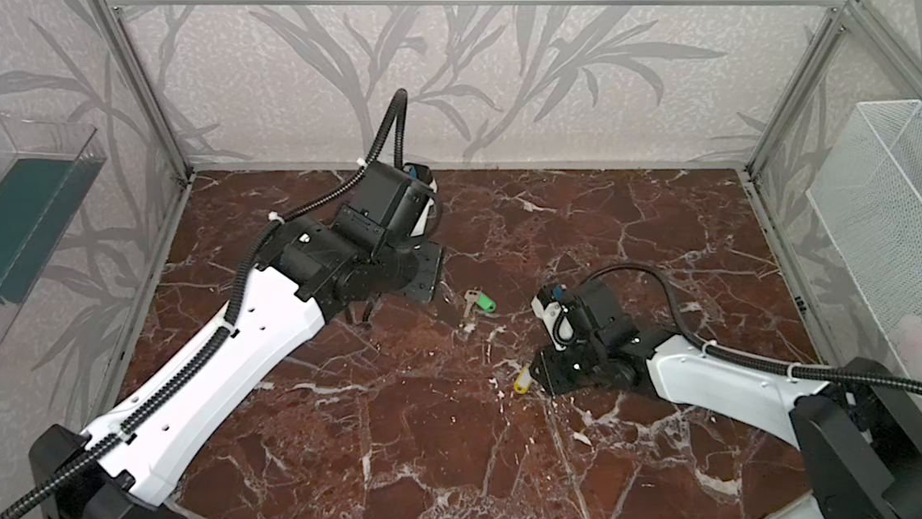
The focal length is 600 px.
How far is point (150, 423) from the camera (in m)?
0.42
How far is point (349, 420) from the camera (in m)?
0.91
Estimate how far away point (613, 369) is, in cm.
68.1
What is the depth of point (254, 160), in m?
1.27
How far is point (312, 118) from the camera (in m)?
1.19
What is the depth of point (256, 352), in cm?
46.2
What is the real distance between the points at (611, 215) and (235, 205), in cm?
73.0
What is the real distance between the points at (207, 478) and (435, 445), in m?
0.33
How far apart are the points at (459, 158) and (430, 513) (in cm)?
69.5
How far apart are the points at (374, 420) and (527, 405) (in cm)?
23.3
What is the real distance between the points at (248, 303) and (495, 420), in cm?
54.6
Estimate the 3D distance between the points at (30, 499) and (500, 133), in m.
0.99
